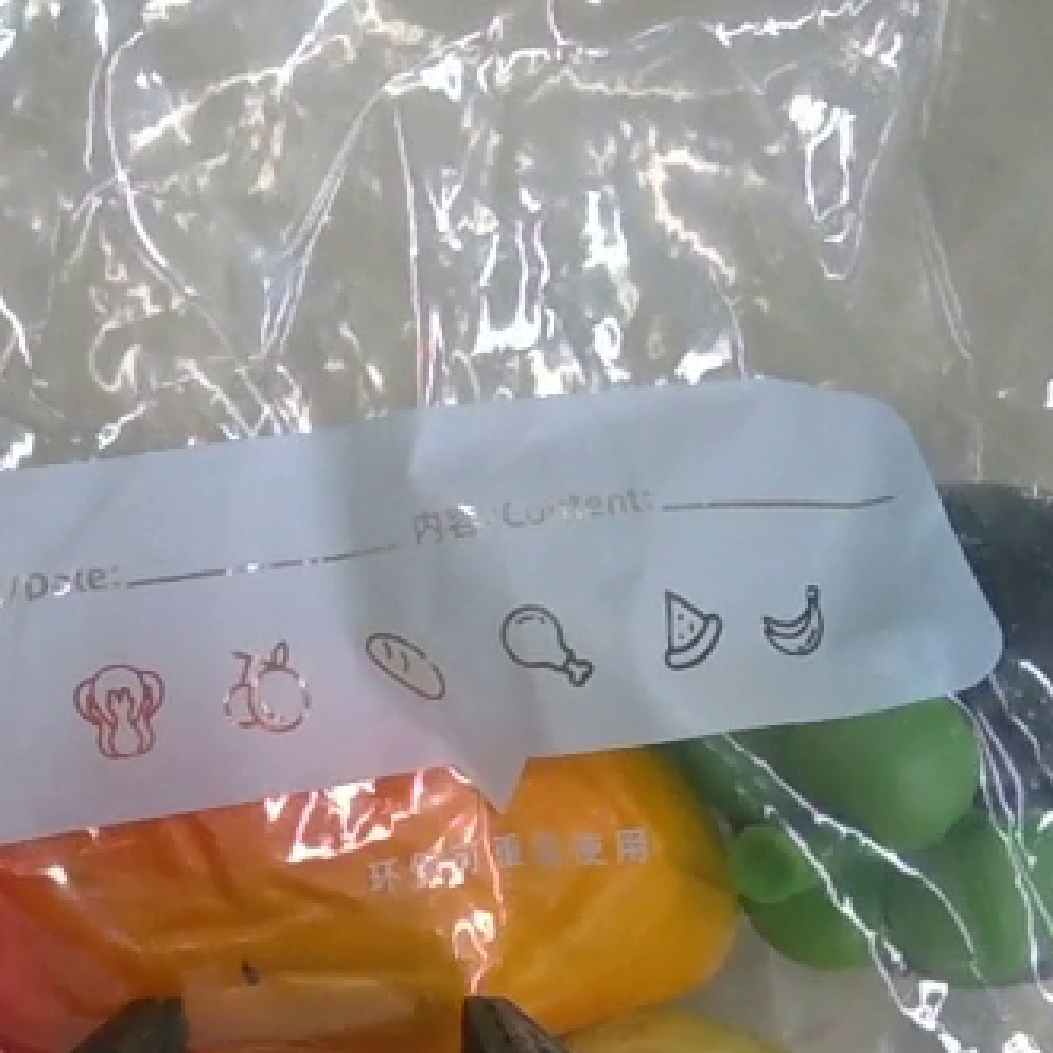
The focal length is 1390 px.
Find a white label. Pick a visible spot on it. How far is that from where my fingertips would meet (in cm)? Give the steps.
Where the fingertips would meet: pixel (314, 1008), depth ≈ 14.6 cm
White label: pixel (475, 586), depth ≈ 14.3 cm
Forward = object depth − fingertip depth = 14.3 − 14.6 = -0.3 cm
Right of the fingertips ≈ 1.7 cm
Down from the fingertips ≈ -4.4 cm
Distance = √(forward² + right² + down²) = √((-0.3)² + 1.7² + (-4.4)²) = 4.7 cm
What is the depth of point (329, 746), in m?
0.146
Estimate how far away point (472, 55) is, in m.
0.187
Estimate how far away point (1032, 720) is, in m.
0.156
